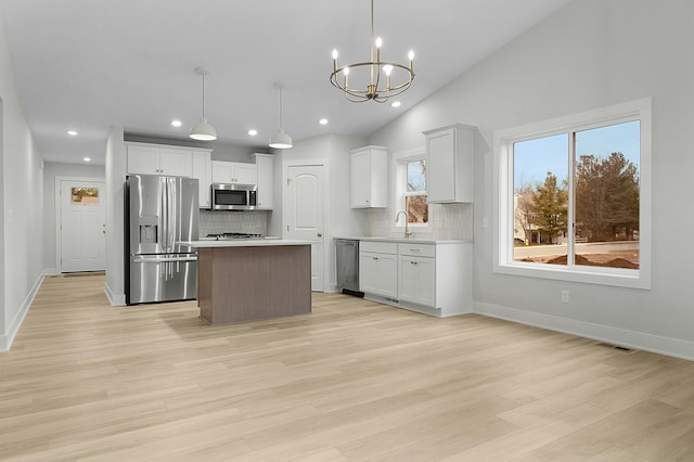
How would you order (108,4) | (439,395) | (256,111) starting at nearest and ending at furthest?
(439,395) → (108,4) → (256,111)

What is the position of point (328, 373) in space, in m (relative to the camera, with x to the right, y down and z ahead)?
(-0.14, 1.02, 3.24)

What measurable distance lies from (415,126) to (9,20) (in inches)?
180

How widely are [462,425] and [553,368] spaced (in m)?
1.33

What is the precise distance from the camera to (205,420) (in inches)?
97.2

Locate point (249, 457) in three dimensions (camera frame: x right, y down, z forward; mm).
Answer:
(-442, 1030, 2068)

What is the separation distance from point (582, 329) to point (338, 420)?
9.52 feet

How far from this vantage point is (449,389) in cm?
291

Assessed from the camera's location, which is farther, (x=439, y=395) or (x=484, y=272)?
(x=484, y=272)

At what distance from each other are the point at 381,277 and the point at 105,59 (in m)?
4.05

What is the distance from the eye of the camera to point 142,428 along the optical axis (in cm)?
236

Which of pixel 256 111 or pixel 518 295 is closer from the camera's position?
pixel 518 295

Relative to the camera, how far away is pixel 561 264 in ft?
15.5

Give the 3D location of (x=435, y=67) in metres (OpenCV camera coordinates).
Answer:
(1.04, -1.93, 5.37)

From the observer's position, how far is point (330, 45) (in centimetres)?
476

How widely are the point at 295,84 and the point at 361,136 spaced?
2184 mm

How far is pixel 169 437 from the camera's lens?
7.43 ft

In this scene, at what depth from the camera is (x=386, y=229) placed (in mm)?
7066

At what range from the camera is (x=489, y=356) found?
3.66 metres

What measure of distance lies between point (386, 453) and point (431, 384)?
100cm

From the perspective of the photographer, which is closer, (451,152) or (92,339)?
(92,339)

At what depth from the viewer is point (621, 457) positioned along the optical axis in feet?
6.78

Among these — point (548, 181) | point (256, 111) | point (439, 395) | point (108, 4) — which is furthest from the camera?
point (256, 111)
